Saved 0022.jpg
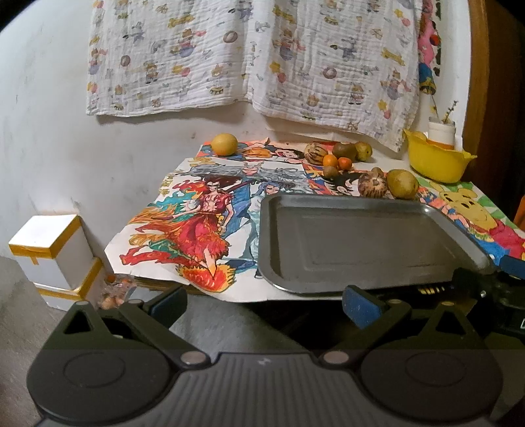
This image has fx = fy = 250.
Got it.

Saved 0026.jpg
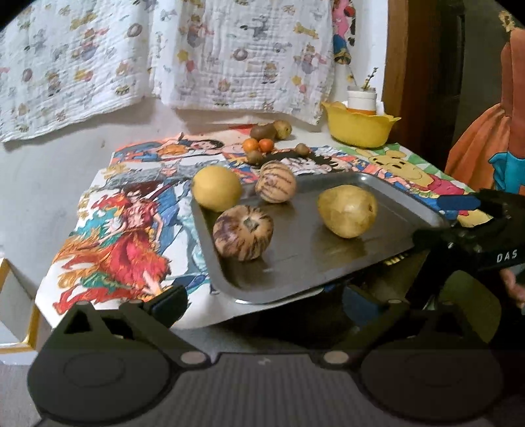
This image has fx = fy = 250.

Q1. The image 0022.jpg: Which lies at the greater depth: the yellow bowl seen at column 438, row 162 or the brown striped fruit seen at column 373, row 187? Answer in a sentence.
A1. When the yellow bowl seen at column 438, row 162 and the brown striped fruit seen at column 373, row 187 are compared by camera distance, the farther is the yellow bowl.

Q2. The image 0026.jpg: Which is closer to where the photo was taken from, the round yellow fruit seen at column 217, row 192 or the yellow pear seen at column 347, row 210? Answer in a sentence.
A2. Comparing how far the round yellow fruit seen at column 217, row 192 and the yellow pear seen at column 347, row 210 are from the camera, the nearer is the yellow pear.

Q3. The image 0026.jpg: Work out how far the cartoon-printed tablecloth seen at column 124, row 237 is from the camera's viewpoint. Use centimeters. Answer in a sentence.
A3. The camera sees the cartoon-printed tablecloth seen at column 124, row 237 at a depth of 24.7 centimetres.

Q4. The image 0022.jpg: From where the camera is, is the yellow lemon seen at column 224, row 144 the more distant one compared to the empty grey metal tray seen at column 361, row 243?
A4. yes

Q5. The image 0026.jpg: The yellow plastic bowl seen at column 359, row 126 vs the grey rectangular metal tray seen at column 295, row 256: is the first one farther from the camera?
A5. yes

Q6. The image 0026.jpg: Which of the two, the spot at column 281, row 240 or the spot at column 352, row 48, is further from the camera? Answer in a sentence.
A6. Between the spot at column 281, row 240 and the spot at column 352, row 48, the one lying at greater depth is the spot at column 352, row 48.

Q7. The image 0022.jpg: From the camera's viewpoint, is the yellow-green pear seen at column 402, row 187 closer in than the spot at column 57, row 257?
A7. yes

